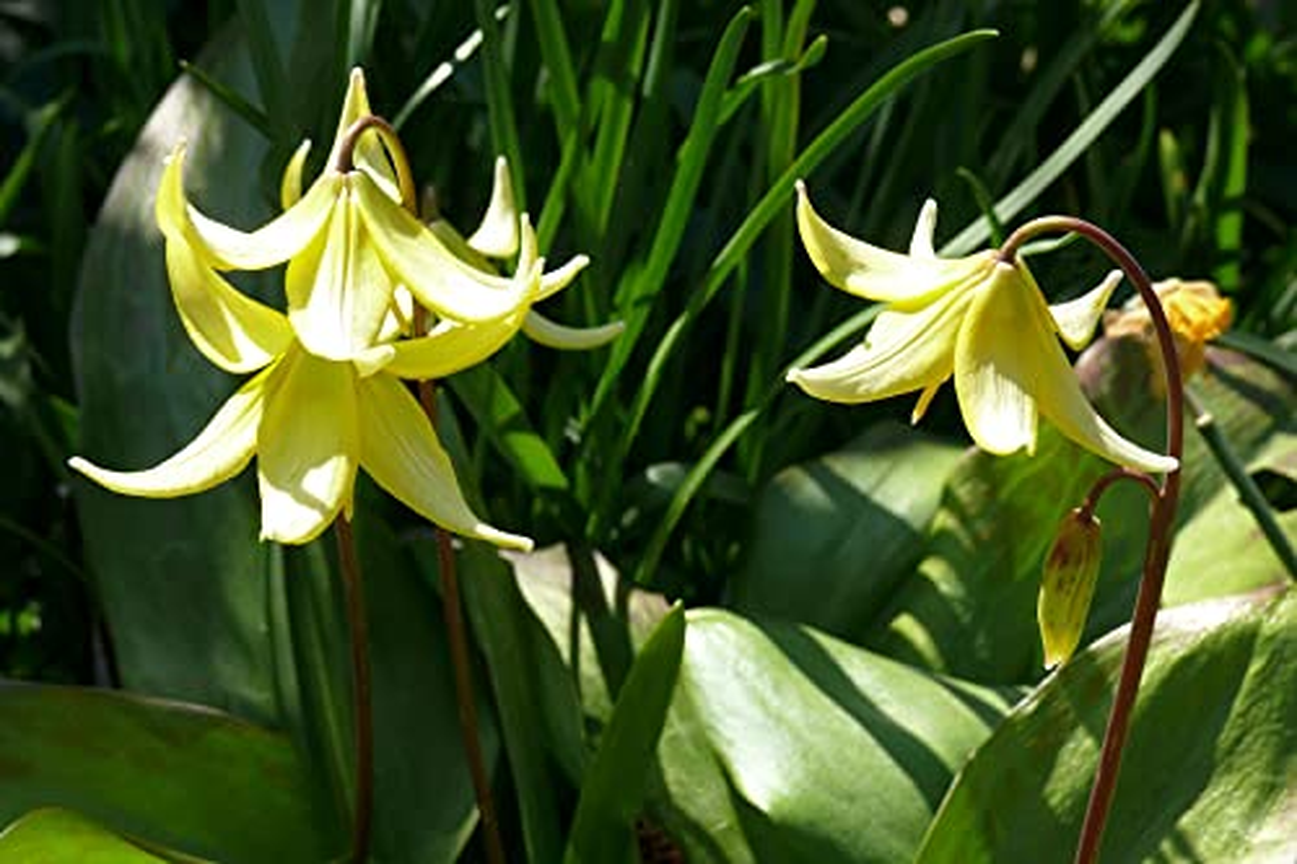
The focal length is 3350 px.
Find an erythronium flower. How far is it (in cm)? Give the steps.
Position in the image: (309, 406)
Edge pixels: (195, 343), (527, 540)
Size in the image = sqrt((527 - 195)^2 + (540 - 343)^2) = 386 px
Physical size: about 6.0 cm
Distance from the camera = focal length * physical size / size in the image = 3350 * 6.0 / 386 = 52.1 cm
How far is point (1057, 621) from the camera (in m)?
0.534
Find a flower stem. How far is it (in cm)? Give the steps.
Position in the image: (359, 691)
Edge pixels: (346, 517), (367, 857)
Size in the image = sqrt((367 - 346)^2 + (857 - 517)^2) = 341 px
Physical size: about 6.2 cm
Distance from the camera = focal length * physical size / size in the image = 3350 * 6.2 / 341 = 60.9 cm
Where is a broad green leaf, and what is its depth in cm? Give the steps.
Position in the image: (808, 745)
Edge pixels: (660, 745), (989, 732)
Size in the image = sqrt((989 - 660)^2 + (745 - 732)^2) = 329 px
Physical size: about 6.3 cm
Distance from the camera = focal length * physical size / size in the image = 3350 * 6.3 / 329 = 64.1 cm
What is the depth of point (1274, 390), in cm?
72.7
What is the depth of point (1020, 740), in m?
0.601
